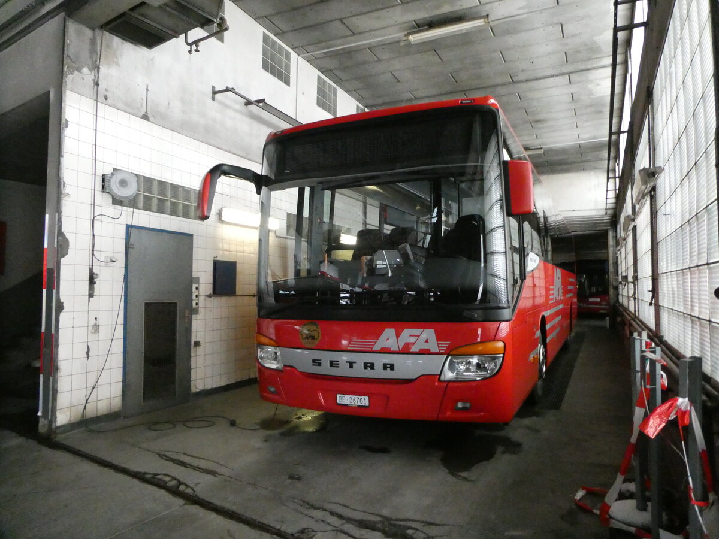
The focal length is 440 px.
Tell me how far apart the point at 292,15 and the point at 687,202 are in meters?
5.43

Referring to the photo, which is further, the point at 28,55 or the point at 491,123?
the point at 28,55

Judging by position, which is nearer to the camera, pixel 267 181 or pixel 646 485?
pixel 646 485

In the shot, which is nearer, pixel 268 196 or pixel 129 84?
pixel 268 196

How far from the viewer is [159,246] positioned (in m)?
4.92

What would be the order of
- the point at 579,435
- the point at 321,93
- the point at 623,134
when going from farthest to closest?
1. the point at 623,134
2. the point at 321,93
3. the point at 579,435

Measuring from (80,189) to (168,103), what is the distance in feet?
4.95

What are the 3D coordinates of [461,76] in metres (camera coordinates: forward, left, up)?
(8.00, -1.83, 3.46)

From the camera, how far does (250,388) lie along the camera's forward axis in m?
5.96

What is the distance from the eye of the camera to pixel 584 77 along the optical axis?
791 cm

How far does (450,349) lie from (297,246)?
4.80 feet

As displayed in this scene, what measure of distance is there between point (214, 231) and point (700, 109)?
4.93 m

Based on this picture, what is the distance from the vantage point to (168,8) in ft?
13.9

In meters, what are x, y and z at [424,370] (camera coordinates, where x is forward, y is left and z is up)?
(3.13, -0.46, -0.71)

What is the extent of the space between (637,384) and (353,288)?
2.00 m

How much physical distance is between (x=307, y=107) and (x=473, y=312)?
18.7 feet

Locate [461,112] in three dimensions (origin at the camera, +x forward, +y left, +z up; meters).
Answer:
(3.28, -0.75, 1.16)

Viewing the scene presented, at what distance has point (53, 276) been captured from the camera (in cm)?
401

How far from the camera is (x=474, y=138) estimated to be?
10.6 ft

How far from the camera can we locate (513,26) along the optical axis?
21.1ft

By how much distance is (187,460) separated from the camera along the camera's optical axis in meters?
3.51

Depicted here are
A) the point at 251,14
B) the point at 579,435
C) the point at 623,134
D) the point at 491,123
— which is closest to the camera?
the point at 491,123

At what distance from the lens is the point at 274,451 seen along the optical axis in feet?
12.1
